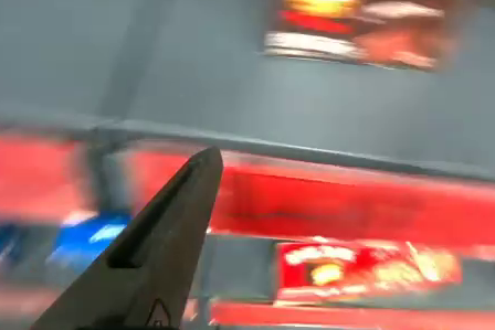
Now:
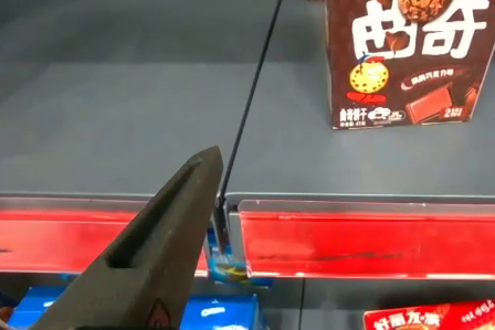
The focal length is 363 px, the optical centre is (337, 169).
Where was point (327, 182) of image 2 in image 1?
[252, 124]
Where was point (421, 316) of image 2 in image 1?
[333, 250]
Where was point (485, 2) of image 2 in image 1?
out of view
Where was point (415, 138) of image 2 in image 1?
[367, 79]
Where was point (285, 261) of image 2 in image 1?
hidden
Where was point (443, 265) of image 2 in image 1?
[374, 232]
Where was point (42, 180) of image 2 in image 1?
out of view
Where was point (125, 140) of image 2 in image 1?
out of view
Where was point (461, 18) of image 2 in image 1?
out of view
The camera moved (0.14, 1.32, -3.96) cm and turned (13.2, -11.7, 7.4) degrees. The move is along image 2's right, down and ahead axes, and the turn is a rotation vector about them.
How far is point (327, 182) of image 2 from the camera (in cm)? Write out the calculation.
In image 1: (252, 124)
Lens distortion: small
With the camera's turn undone = (252, 124) rotated by (-13.2, 11.7, -7.4) degrees = (328, 214)
Shift in y = 214 - 182 = 32 px
Pixels from centre = 214 - 169 = 45 px
Depth = (focal length × move down - pixels from centre × move ahead) / shift = (363 × 1.32 - 45 × (-3.96)) / 32 = (479.16 - (-178.2)) / 32 = 657.36 / 32 = 20.5 cm
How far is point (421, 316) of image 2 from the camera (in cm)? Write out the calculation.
In image 1: (333, 250)
Lens distortion: small
With the camera's turn undone = (333, 250) rotated by (-13.2, 11.7, -7.4) degrees = (429, 342)
Shift in y = 342 - 316 = 26 px
Pixels from centre = 342 - 169 = 173 px
Depth = (focal length × move down - pixels from centre × move ahead) / shift = (363 × 1.32 - 173 × (-3.96)) / 26 = (479.16 - (-685.08)) / 26 = 1164.24 / 26 = 44.8 cm
